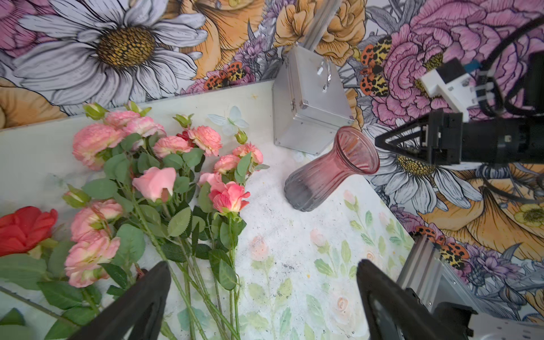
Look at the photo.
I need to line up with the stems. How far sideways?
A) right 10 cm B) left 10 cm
B) left 10 cm
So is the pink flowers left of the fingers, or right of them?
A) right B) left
B) left
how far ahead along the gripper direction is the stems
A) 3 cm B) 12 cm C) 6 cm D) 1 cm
B) 12 cm
